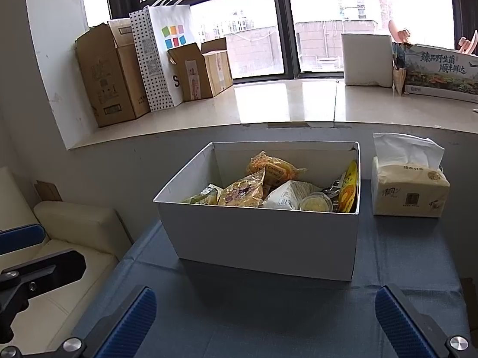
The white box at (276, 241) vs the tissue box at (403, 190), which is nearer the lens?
That's the white box.
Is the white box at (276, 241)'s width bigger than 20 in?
Nope.
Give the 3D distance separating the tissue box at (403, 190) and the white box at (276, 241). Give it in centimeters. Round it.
Just about 24 cm.
